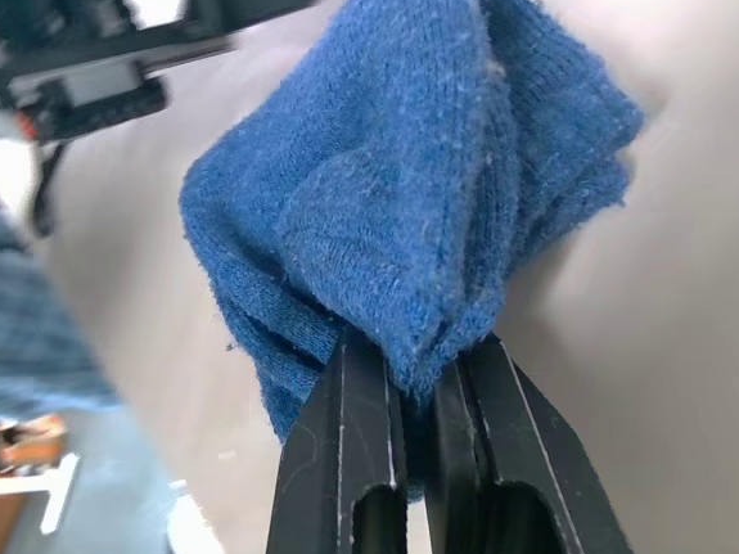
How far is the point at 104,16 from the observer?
0.14m

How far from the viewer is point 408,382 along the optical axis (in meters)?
0.07

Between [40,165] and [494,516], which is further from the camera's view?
[40,165]

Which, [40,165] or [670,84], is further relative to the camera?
[40,165]

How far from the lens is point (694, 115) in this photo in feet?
0.28

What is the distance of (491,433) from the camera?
2.49 inches

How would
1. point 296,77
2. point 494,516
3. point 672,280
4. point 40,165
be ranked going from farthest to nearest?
1. point 40,165
2. point 296,77
3. point 672,280
4. point 494,516

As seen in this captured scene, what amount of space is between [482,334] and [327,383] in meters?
0.02

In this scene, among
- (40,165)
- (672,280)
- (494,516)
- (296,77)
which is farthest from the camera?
(40,165)

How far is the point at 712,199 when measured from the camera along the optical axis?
8.0 cm

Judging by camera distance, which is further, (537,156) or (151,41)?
(151,41)

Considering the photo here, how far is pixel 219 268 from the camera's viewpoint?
4.23 inches

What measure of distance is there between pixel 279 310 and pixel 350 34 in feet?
0.17

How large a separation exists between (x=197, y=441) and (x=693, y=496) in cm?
12.7

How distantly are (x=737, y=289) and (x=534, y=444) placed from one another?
1.64 inches

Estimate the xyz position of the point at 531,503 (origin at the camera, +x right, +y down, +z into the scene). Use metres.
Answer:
(0.019, 0.026, 0.059)

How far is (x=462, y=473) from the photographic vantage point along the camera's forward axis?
6.1 centimetres

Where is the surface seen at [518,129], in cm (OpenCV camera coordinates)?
(2.3, -2.3, 8.0)

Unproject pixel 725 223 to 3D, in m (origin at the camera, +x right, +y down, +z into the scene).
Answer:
(0.055, -0.008, 0.079)

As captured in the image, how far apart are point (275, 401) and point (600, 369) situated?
0.208 feet

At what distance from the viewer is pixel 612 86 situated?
0.08m

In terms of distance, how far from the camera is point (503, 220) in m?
0.07

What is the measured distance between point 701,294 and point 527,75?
1.72 inches
